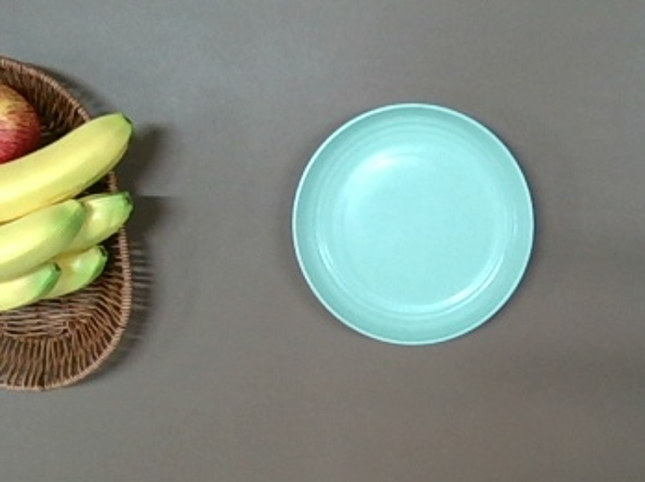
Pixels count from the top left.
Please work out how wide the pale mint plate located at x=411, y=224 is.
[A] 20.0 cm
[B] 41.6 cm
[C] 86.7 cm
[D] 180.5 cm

A

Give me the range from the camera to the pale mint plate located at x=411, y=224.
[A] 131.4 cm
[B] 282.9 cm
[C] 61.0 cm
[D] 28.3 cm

C

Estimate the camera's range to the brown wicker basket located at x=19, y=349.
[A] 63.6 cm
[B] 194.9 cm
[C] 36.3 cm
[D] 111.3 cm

A

